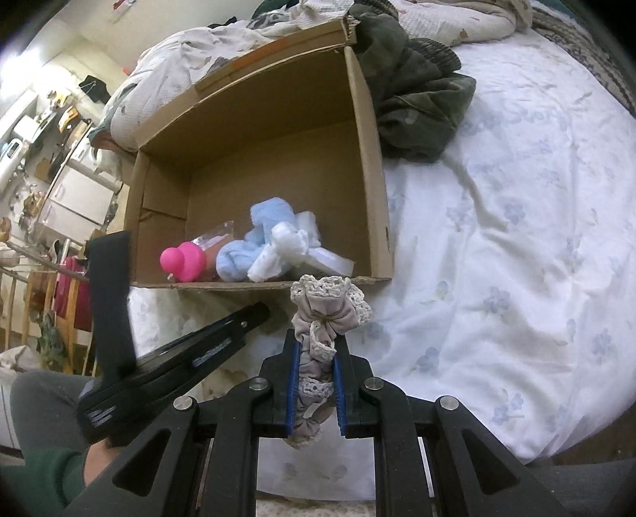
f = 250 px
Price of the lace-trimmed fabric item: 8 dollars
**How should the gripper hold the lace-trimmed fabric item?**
Squeeze it gently around the middle so the lace doesn't snag or tear.

**The flowered bed sheet at x=517, y=239 — depth, in cm? Just the number.**
16.1

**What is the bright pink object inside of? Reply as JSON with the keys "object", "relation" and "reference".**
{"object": "bright pink object", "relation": "in", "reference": "cardboard box"}

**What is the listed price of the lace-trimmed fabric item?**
8 dollars

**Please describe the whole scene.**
A black gripper is holding a bunched, lace-trimmed piece of fabric above a bed with a white floral sheet. An open cardboard box on the bed has a few small items inside, with rumpled clothes or bedding behind it. On the left, a person's hand and a cluttered part of the room can be seen.

